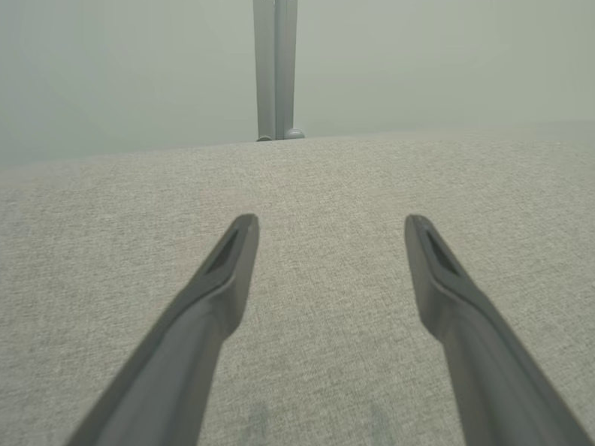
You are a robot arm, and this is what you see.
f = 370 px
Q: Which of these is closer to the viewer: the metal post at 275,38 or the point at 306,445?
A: point at 306,445
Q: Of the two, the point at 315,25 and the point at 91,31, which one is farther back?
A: point at 315,25
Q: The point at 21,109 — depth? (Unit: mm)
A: 557
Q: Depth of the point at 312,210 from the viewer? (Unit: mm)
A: 256
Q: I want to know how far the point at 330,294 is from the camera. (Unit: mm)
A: 197
